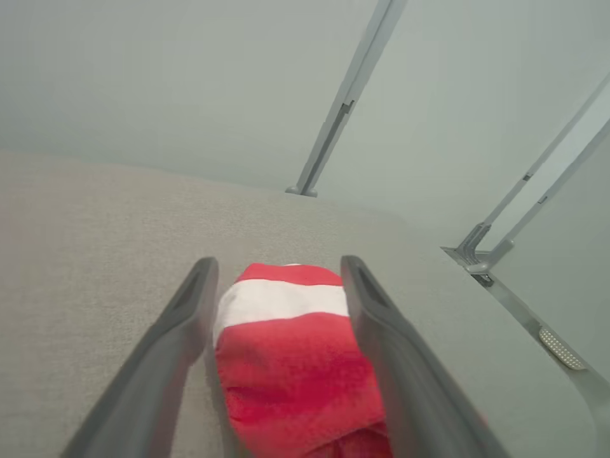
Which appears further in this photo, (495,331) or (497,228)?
(497,228)

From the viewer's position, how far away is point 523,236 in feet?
4.169

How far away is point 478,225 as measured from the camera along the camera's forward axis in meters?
1.402

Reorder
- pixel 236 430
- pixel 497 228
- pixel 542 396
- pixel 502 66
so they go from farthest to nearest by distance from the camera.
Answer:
1. pixel 497 228
2. pixel 502 66
3. pixel 542 396
4. pixel 236 430

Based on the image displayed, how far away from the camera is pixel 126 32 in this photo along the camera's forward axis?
52.8 centimetres

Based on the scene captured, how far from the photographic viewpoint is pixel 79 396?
16.5 centimetres

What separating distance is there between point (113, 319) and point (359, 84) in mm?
752

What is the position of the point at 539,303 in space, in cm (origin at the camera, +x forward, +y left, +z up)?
(120.0, -88.3, -28.0)

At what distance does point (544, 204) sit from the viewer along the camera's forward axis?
1219 mm

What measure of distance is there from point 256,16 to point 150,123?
29.4 centimetres

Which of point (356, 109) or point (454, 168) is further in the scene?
point (454, 168)

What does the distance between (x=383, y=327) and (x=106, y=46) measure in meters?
0.677

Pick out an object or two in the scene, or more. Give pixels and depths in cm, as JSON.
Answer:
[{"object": "garment", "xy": [291, 356], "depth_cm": 16.9}]

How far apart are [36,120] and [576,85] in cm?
152.6

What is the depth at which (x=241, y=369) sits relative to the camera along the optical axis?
17.7 cm

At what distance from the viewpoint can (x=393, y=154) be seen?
0.961 metres

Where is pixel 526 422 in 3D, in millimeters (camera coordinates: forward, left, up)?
(329, -237, -207)

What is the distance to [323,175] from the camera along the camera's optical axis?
2.985 ft
